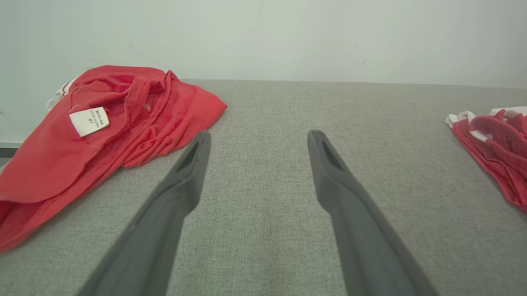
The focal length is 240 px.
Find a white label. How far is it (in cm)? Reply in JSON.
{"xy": [89, 119], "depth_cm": 24.8}
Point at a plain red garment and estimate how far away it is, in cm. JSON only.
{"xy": [161, 109], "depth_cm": 31.5}
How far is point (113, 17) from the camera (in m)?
0.560
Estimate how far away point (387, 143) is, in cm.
28.5
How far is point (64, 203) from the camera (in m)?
0.202
